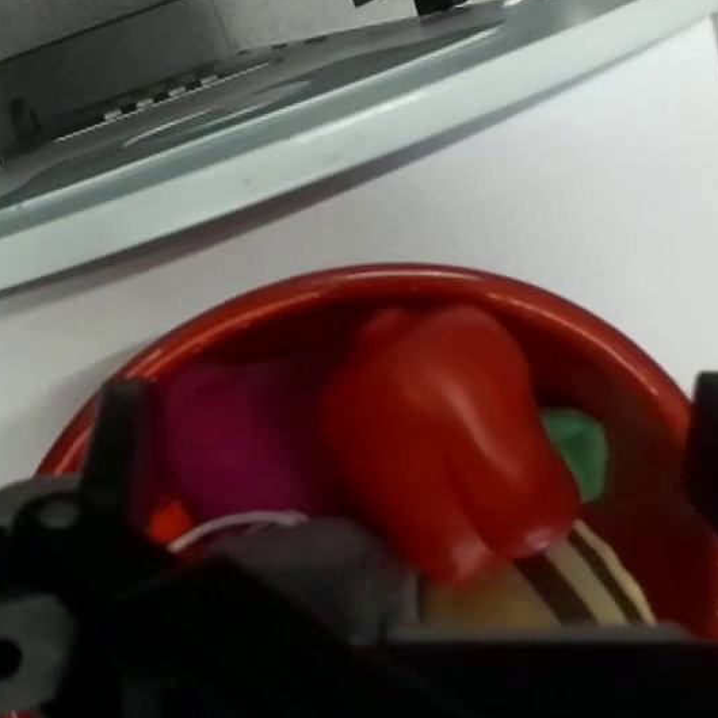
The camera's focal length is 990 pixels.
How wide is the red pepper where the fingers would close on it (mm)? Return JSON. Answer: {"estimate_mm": 39}
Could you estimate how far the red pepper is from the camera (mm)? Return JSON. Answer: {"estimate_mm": 176}
